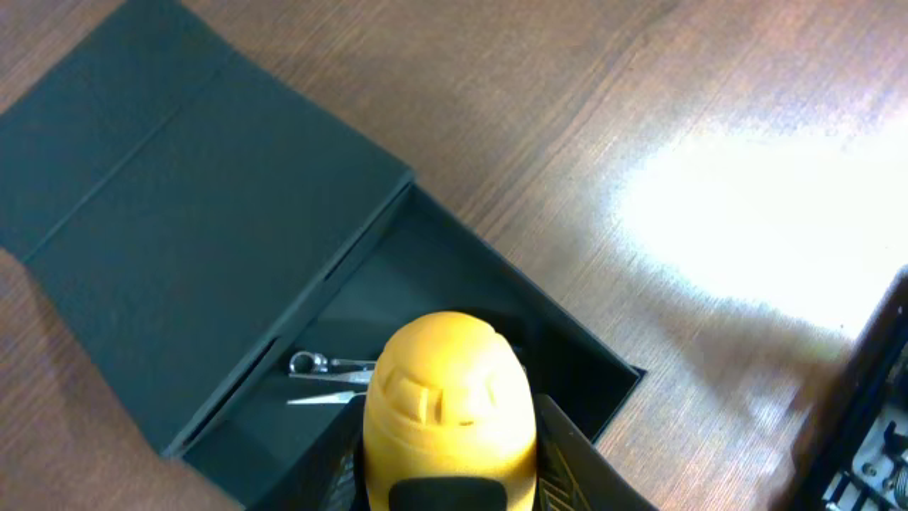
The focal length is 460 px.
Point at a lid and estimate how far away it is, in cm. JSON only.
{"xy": [193, 192], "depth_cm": 28.7}
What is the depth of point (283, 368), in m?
0.319
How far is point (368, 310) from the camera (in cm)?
33.0
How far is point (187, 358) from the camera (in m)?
0.248
